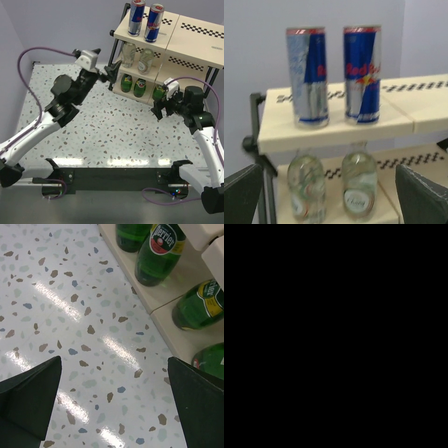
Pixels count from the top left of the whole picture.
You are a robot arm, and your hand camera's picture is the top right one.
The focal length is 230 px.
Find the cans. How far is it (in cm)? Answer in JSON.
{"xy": [307, 77], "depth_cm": 29.7}
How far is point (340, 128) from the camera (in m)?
0.33
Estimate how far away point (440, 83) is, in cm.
53.7
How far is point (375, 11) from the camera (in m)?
0.72
